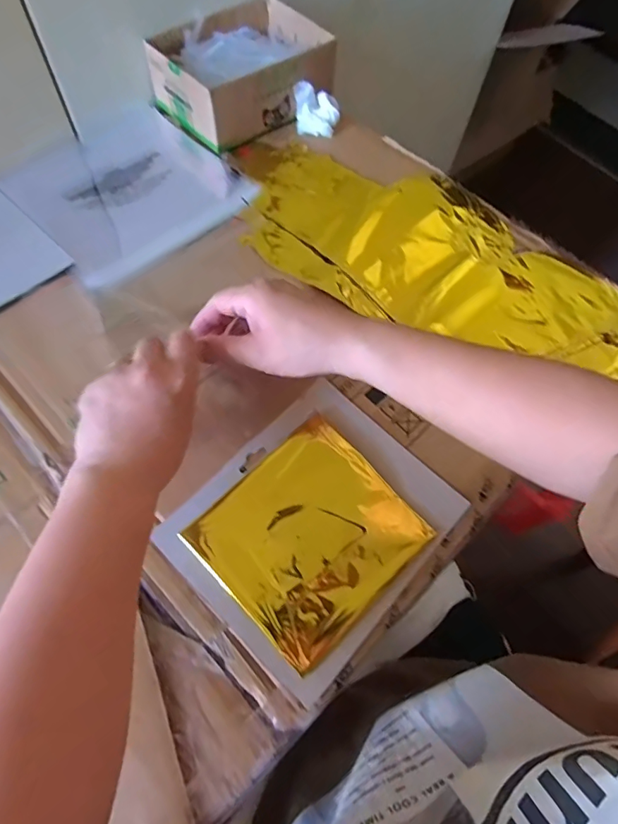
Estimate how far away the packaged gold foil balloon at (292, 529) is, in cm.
35.3
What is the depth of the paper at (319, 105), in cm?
55.3
